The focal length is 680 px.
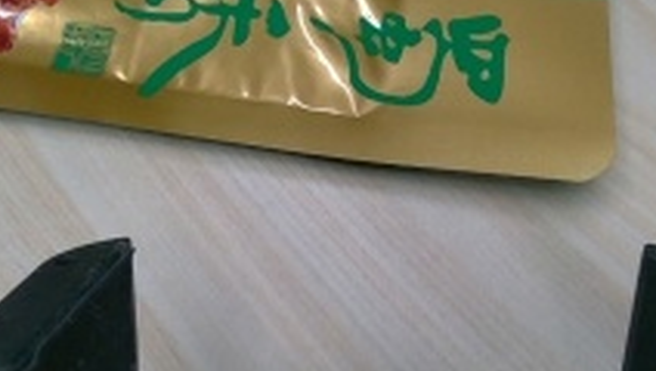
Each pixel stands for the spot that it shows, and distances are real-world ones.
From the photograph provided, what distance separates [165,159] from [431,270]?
0.218ft

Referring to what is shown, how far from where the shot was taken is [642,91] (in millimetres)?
171

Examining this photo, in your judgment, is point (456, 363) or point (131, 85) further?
point (131, 85)

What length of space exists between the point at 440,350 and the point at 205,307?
0.049 metres

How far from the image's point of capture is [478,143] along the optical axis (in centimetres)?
15.5

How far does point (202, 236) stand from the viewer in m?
0.147

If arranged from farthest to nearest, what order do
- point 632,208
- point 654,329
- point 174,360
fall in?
point 632,208
point 174,360
point 654,329

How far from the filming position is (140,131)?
6.36 inches

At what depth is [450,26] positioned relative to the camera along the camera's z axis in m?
0.174

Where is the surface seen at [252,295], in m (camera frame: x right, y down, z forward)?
(-0.016, 0.023, 0.140)

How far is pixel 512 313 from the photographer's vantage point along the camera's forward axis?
0.454ft

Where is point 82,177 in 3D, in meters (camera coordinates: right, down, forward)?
(-0.057, -0.002, 0.155)

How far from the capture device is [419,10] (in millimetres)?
176

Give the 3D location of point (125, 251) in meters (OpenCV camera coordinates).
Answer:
(-0.028, 0.009, 0.091)

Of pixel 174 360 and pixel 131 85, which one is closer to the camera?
pixel 174 360

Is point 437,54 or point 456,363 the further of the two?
point 437,54

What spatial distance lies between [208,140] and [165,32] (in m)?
0.032

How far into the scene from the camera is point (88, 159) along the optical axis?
15.8 centimetres

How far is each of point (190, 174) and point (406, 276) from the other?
55 mm

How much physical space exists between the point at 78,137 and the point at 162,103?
0.071ft

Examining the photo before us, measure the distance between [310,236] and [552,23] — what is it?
8.4cm

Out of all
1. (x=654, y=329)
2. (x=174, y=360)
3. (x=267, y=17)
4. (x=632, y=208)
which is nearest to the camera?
(x=654, y=329)

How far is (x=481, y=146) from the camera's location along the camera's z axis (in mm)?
155
